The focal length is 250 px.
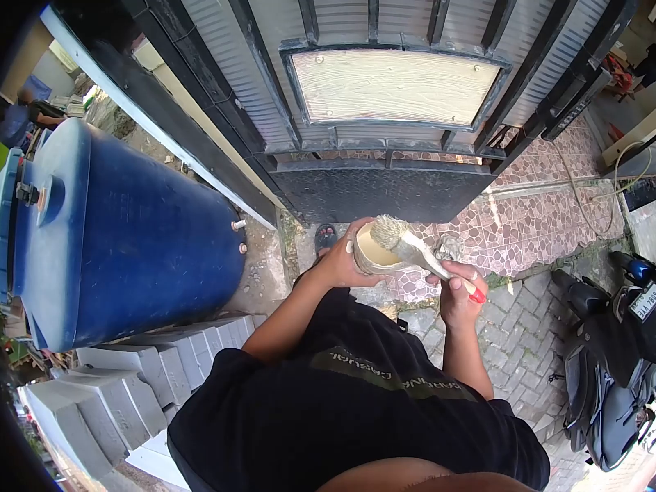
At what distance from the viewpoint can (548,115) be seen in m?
0.339

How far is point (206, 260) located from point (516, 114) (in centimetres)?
122.6

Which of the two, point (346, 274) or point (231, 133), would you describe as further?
point (231, 133)

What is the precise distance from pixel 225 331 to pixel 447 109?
3.999 ft

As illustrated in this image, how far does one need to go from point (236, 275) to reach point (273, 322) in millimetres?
1060

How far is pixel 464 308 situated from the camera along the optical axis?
286 millimetres

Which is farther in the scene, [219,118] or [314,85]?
[219,118]

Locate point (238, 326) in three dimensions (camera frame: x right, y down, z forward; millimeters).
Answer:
(-481, 419, 1223)

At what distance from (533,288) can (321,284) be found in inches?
64.48

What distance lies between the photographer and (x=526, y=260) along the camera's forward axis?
1.268 metres

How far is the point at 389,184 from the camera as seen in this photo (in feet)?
2.757

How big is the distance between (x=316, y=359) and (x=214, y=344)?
932 mm

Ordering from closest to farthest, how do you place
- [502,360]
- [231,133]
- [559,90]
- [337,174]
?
1. [559,90]
2. [231,133]
3. [337,174]
4. [502,360]

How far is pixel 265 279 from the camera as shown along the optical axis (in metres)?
1.436

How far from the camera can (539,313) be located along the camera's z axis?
1.217 m

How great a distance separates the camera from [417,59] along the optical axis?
32.8 cm

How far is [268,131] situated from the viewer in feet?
2.018

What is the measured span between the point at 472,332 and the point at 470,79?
17.76 inches

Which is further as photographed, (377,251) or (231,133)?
(231,133)

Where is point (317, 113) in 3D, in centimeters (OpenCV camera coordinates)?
(-3.0, -29.3, 50.4)

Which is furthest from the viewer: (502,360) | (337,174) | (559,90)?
(502,360)

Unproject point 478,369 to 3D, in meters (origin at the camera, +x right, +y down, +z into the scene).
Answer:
(0.249, 0.216, 0.337)

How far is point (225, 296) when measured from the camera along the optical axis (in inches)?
54.39
